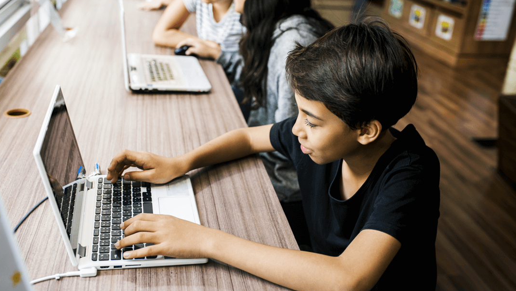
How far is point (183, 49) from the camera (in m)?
1.709
